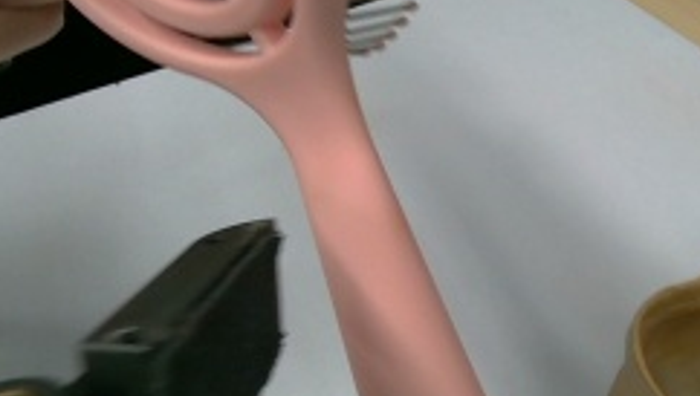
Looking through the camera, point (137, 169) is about forty-two centimetres away.
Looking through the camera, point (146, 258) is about thirty-seven centimetres away.
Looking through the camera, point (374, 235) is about thirteen centimetres away.
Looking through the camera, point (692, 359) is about twenty-two centimetres away.
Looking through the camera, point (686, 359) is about twenty-three centimetres away.
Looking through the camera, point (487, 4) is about forty-nine centimetres away.
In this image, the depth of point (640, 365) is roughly nineteen centimetres.
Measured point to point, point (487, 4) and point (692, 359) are thirty-four centimetres apart.
